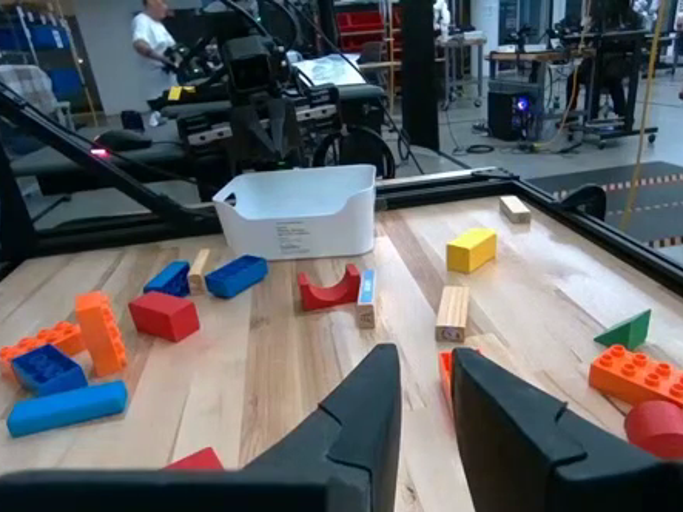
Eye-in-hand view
[INFO] finger-to-red block at column 164, row 313 gap: 0.40m
